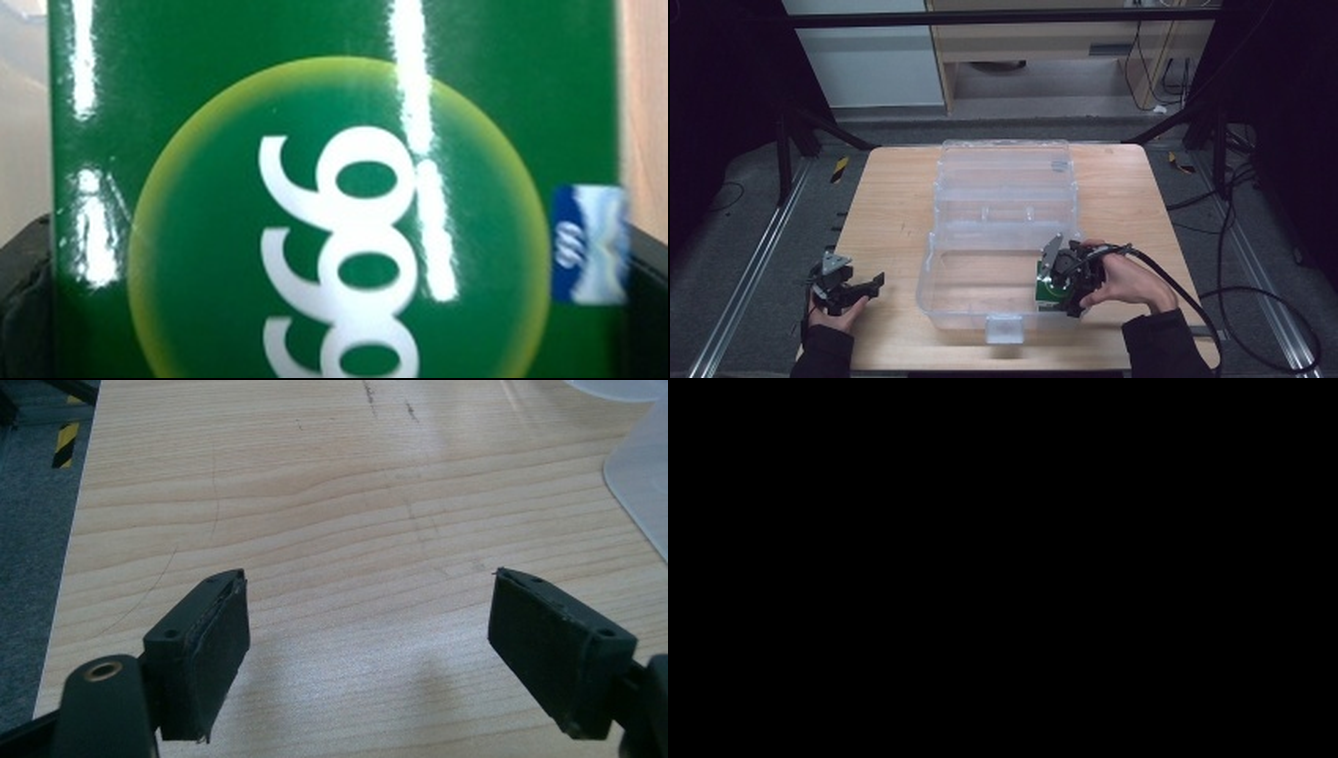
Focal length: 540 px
viewer distance to the glossy green box @ (x=338, y=223):
3 in
camera range to point (x=470, y=110):
3 in
point (x=642, y=214) camera depth:
8 in
distance camera to point (x=575, y=13):
3 in
